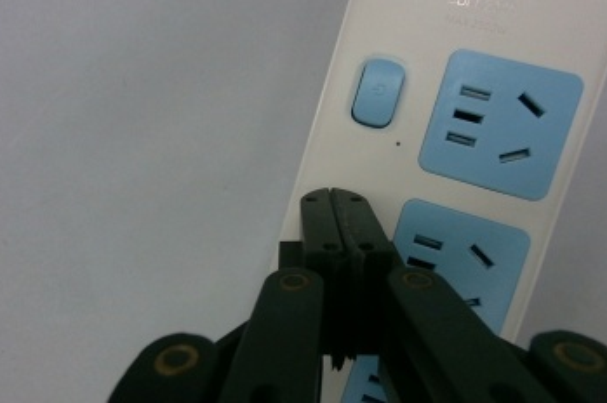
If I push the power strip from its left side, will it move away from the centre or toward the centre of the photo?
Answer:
Away from the centre
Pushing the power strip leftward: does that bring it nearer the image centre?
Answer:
Yes
